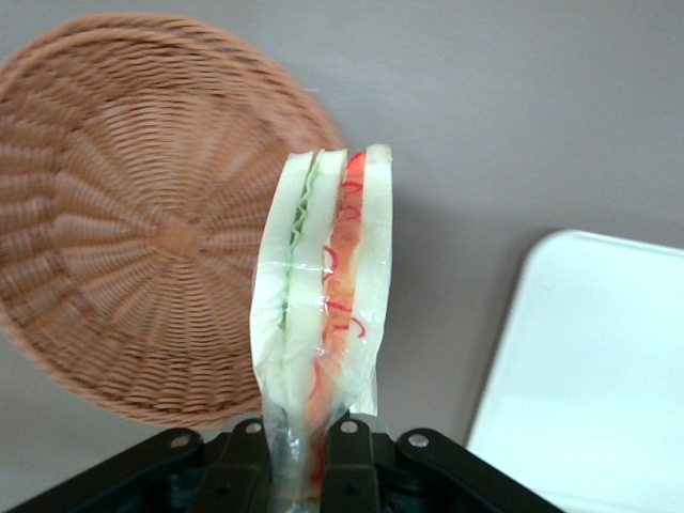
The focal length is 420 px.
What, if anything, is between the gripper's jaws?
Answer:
The gripper is holding a sandwich in clear plastic wrap.
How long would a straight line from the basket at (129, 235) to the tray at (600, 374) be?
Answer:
16.0 in.
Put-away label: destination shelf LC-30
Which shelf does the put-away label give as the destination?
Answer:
Shelf LC-30
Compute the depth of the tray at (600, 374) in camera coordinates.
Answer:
13.8 in.
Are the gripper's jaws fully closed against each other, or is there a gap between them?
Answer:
There is a gap between the jaws, so they are not fully closed.
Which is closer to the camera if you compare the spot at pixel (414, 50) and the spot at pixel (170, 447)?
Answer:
The spot at pixel (170, 447).
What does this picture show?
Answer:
A black gripper holds a plastic-wrapped sandwich above a grey surface, with a round woven basket on the left and a white rounded-corner object on the right.
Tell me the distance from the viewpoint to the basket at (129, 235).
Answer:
12.9 in.
